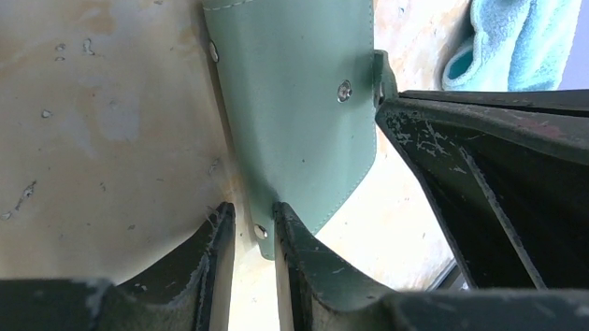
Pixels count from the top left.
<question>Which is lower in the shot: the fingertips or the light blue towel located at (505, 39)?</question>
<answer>The fingertips</answer>
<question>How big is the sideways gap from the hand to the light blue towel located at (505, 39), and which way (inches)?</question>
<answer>Right: 7 inches</answer>
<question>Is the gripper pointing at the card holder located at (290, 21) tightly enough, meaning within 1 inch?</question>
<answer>No</answer>
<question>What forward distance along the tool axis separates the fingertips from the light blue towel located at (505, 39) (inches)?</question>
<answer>6 inches</answer>
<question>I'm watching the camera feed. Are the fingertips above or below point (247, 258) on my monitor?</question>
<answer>Above</answer>
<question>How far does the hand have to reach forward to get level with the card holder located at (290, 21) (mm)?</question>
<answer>36 millimetres</answer>
